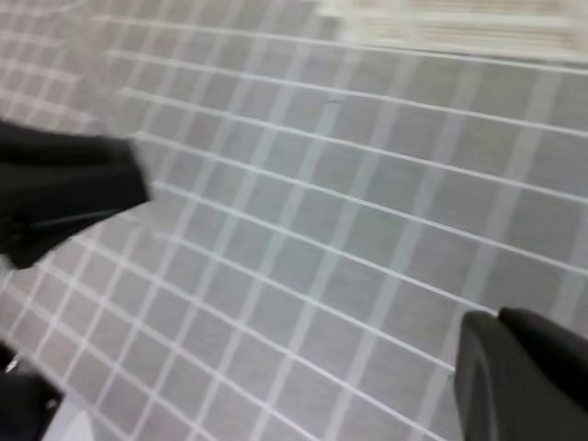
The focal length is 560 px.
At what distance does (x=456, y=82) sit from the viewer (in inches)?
14.84

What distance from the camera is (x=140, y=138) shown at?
522mm

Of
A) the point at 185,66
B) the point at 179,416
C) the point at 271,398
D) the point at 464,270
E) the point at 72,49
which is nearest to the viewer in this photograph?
the point at 464,270

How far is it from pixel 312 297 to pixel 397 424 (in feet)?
0.324

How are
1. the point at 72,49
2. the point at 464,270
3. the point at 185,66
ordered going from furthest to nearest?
the point at 72,49 > the point at 185,66 > the point at 464,270

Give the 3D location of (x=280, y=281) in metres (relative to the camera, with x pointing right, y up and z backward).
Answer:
(-0.003, -0.033, -0.399)

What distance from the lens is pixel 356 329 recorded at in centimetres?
36.0

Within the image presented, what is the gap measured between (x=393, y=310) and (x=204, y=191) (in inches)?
7.60

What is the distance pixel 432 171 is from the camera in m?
0.367

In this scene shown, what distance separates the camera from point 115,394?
1.453ft

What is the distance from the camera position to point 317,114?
42.8 cm

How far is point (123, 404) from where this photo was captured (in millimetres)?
436

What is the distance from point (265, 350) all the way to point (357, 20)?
9.44 inches

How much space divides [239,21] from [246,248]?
0.713ft

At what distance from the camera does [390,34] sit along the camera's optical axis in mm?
400

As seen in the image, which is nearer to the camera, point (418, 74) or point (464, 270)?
point (464, 270)

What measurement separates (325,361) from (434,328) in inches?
2.89

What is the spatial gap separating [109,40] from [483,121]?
16.29 inches

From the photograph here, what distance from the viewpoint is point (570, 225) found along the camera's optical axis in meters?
0.315

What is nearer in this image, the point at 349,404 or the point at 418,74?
the point at 349,404

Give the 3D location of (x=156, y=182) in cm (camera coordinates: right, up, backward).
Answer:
(-11.2, 4.7, -49.3)

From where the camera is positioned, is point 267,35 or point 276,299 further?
point 267,35

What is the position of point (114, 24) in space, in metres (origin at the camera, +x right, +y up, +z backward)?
(-0.181, 0.226, -0.601)
